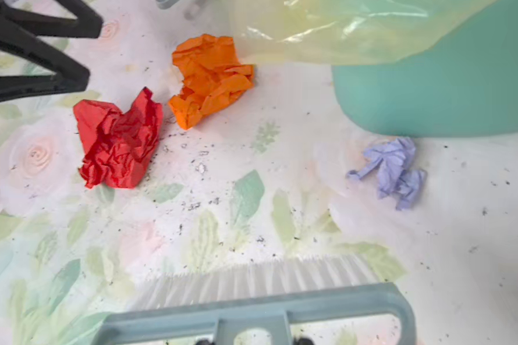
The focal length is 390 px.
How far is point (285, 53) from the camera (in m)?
0.19
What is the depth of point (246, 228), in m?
0.34
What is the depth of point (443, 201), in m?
0.31
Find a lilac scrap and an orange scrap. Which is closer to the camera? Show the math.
Lilac scrap: pixel (391, 156), depth ≈ 31.0 cm
Orange scrap: pixel (216, 78), depth ≈ 40.8 cm
Comparison: 31.0 < 40.8
Closer to the camera: lilac scrap
